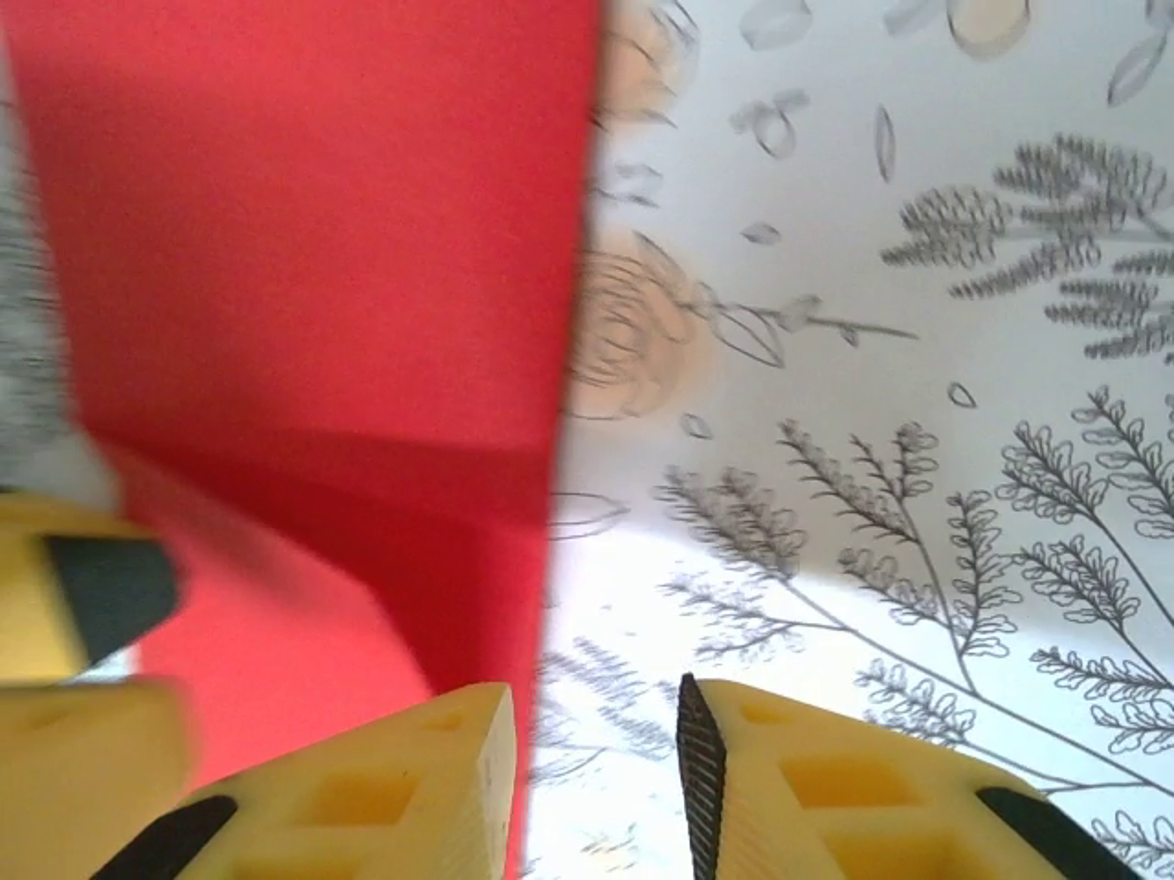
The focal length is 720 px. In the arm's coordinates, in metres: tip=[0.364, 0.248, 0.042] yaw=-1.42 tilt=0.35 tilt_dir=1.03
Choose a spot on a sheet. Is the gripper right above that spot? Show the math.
Sheet: at (866, 481)
Going straight down, the gripper lands at: (646, 613)
Error right in the picture ≈ 0.033 m
Error up in the picture ≈ 0.025 m
Picture right, in the arm's axes = (cos(yaw), sin(yaw)) = (cos(-1.42), sin(-1.42)) = (0.150, -0.989)
Picture up, in the arm's axes = (-sin(yaw), cos(yaw)) = (0.989, 0.150)
Move = error right × picture right + error up × picture up = 0.033 × (0.150, -0.989) + 0.025 × (0.989, 0.150) = (0.030, -0.029) m
Goal = tip + move = (0.364, 0.248) + (0.030, -0.029) = (0.394, 0.219) m
Length of the move = √(0.030² + (-0.029)²) = 0.042 m
Lined up (within 0.02 m)? 0.042 ≥ 0.02, so no
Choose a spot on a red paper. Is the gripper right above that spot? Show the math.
Red paper: at (312, 202)
Going straight down, the gripper lands at: (646, 613)
Error right in the picture ≈ -0.055 m
Error up in the picture ≈ 0.068 m
Picture right, in the arm's axes = (cos(yaw), sin(yaw)) = (cos(-1.42), sin(-1.42)) = (0.150, -0.989)
Picture up, in the arm's axes = (-sin(yaw), cos(yaw)) = (0.989, 0.150)
Move = error right × picture right + error up × picture up = -0.055 × (0.150, -0.989) + 0.068 × (0.989, 0.150) = (0.059, 0.065) m
Goal = tip + move = (0.364, 0.248) + (0.059, 0.065) = (0.423, 0.313) m
Length of the move = √(0.059² + 0.065²) = 0.088 m
Lined up (within 0.02 m)? 0.088 ≥ 0.02, so no
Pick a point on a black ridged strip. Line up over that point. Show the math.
Black ridged strip: at (699, 734)
Going straight down, the gripper lands at: (646, 613)
Error right in the picture ≈ 0.014 m
Error up in the picture ≈ 0.005 m, ignoring height (the point only appears below the landing spot because of the viewpoint)
Picture right, in the arm's axes = (cos(yaw), sin(yaw)) = (cos(-1.42), sin(-1.42)) = (0.150, -0.989)
Picture up, in the arm's axes = (-sin(yaw), cos(yaw)) = (0.989, 0.150)
Move = error right × picture right + error up × picture up = 0.014 × (0.150, -0.989) + 0.005 × (0.989, 0.150) = (0.007, -0.013) m
Goal = tip + move = (0.364, 0.248) + (0.007, -0.013) = (0.371, 0.235) m
Length of the move = √(0.007² + (-0.013)²) = 0.015 m
Lined up to begin with (within 0.02 m)? 0.015 < 0.02, so yes
